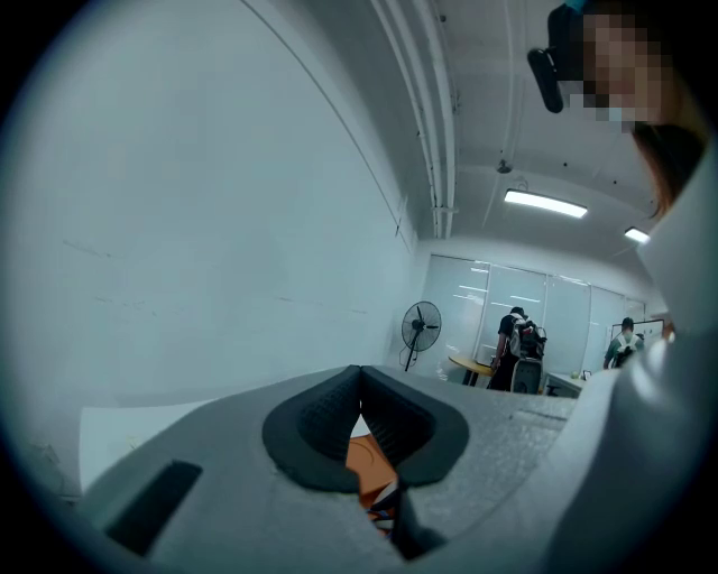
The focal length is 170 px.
Could you estimate how far point x=395, y=195 is from the camera? Give it in m. Format: JSON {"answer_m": 1.74}
Give me the direct distance from point x=479, y=289 to point x=404, y=301. Give it in m. Format: JSON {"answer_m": 1.33}
How far is point x=479, y=289 from me, looking through this camera? Give it in m. Format: JSON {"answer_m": 2.54}
How far is point x=512, y=285 from where the picture was taken? Give it in m. Format: JSON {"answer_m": 2.31}
From the camera, how far is point x=404, y=301? Give it in m. Format: JSON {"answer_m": 2.94}
Range to point x=468, y=339? Give it in m. Format: JSON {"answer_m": 2.47}
